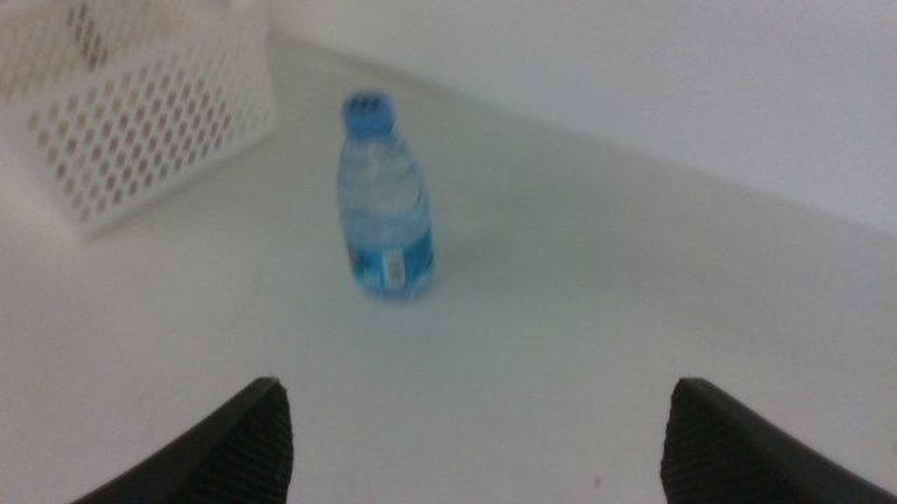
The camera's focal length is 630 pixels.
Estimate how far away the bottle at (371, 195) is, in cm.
43.2
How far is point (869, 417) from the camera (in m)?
0.409
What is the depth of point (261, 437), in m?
0.100
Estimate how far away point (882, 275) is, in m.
0.500
